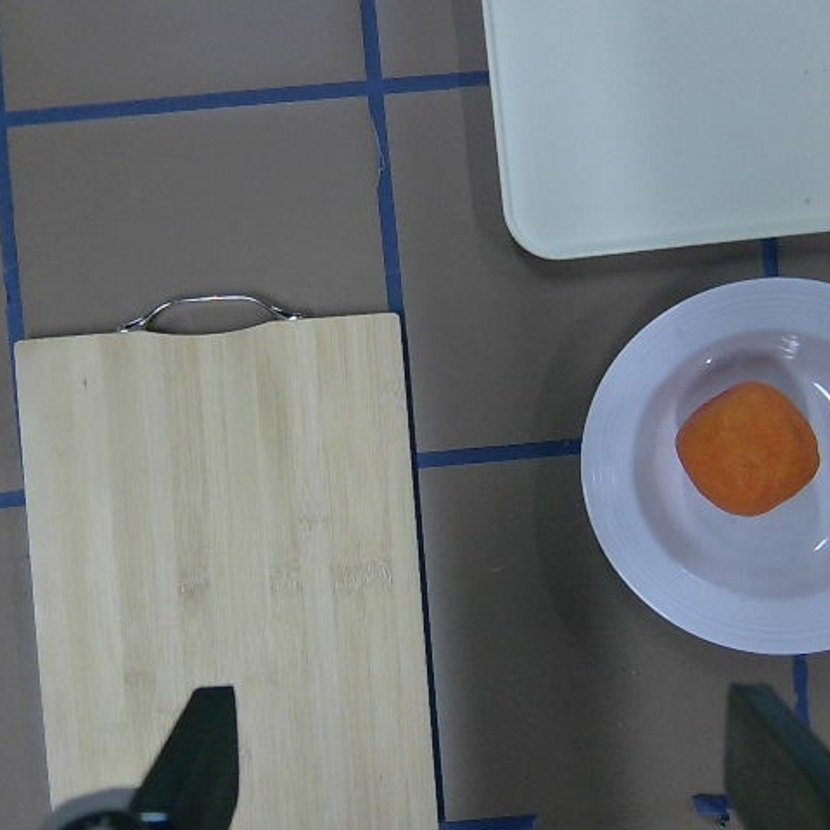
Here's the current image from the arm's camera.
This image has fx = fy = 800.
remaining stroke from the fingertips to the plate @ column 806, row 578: 34.0 cm
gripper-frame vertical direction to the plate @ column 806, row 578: down
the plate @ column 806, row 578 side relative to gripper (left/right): right
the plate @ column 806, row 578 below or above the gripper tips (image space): above
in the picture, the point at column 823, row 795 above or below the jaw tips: below
